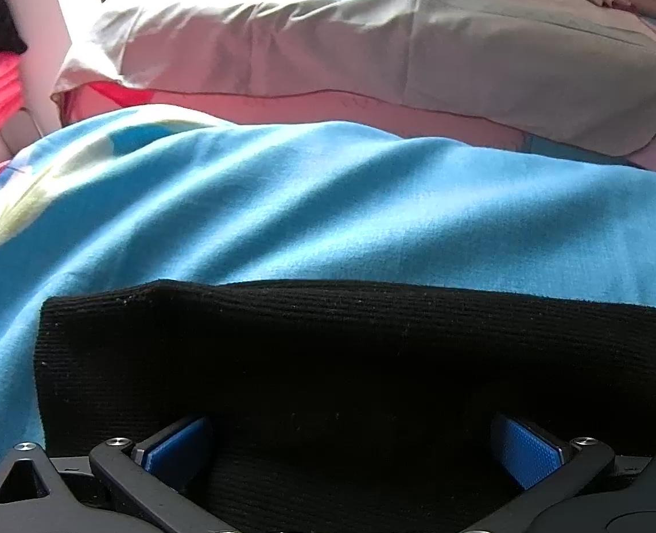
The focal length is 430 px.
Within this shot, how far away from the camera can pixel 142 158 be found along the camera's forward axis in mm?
245

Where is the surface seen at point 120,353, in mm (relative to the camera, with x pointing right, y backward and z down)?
(-76, -141, 30)

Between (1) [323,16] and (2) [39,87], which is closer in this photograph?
(1) [323,16]

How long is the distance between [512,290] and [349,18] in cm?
53.7

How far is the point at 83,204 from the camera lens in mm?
219

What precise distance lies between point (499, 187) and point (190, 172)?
17.5 cm

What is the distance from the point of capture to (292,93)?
0.617 meters

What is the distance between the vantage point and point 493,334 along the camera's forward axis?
0.124m

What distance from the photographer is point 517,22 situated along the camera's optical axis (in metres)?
0.531

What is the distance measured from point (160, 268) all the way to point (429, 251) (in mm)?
124

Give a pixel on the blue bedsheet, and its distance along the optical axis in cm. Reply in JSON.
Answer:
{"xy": [278, 201], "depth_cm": 21.0}

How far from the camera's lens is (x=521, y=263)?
18.3 centimetres

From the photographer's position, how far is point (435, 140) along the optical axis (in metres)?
0.257

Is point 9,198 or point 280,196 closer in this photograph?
point 280,196

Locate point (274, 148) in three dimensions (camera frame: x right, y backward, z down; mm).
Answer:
(-31, -239, -68)

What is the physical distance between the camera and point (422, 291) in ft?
0.448

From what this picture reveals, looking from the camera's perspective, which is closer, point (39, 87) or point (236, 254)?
point (236, 254)

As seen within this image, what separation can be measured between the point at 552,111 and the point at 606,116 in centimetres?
9.7
